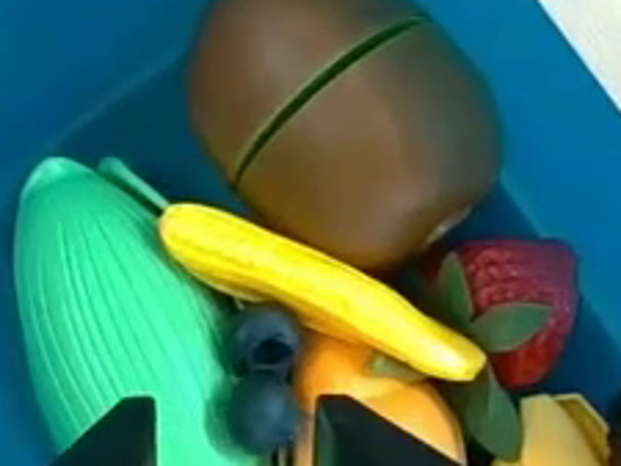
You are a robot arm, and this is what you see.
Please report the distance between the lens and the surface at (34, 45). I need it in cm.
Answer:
17.2 cm
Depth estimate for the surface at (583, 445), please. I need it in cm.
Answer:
18.0 cm
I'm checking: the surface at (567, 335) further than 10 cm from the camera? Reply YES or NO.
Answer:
YES
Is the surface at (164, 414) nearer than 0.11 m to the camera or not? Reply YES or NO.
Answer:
NO
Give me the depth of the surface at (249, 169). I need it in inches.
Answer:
6.8 in
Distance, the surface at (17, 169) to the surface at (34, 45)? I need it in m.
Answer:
0.035 m
